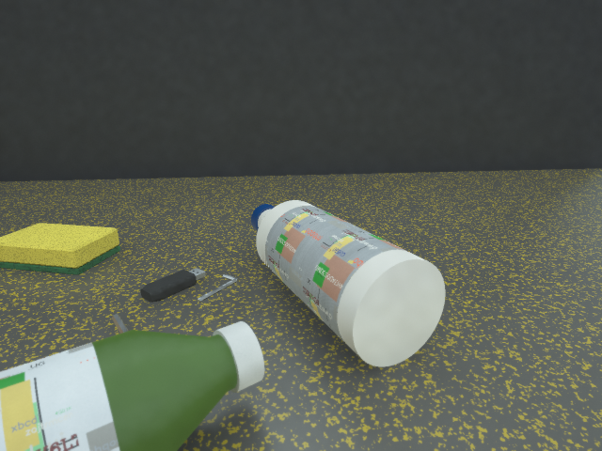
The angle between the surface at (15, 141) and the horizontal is 90 deg.
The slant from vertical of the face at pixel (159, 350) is 60 deg.
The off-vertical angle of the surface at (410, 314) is 0 deg.
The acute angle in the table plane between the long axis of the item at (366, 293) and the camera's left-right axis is 63 deg.
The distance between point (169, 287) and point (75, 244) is 110 mm.
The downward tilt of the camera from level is 18 deg.
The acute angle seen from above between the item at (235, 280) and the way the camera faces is 34 deg.
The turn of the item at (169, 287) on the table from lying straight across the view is 53 deg.
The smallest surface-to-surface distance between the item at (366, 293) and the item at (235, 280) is 25 mm.
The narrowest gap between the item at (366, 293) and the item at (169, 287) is 48 mm.
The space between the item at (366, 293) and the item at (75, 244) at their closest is 135 mm.
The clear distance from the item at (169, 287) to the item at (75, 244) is 81 mm.
